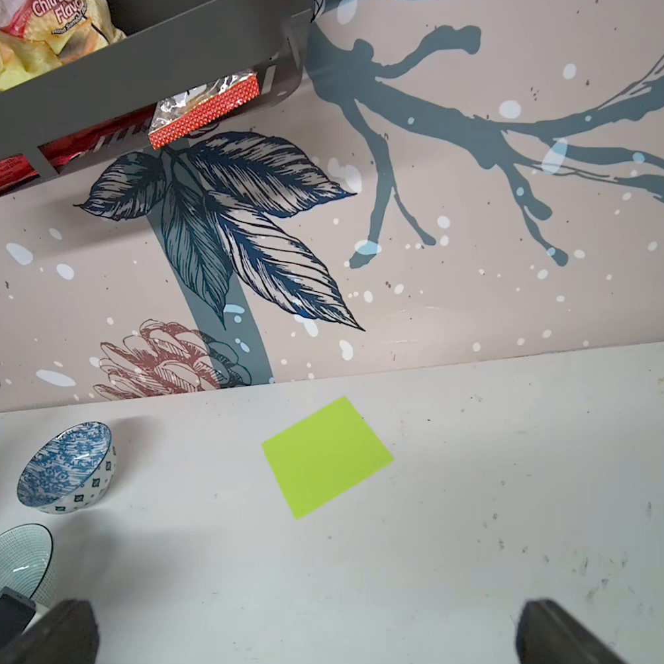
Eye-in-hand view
Tell me if the paper at x=330, y=449 would slide into a 260 millimeters opening without touching the sides. Answer yes or no. yes
How far is the paper at x=330, y=449 from where the picture was taken? No need to be exact. 503 millimeters
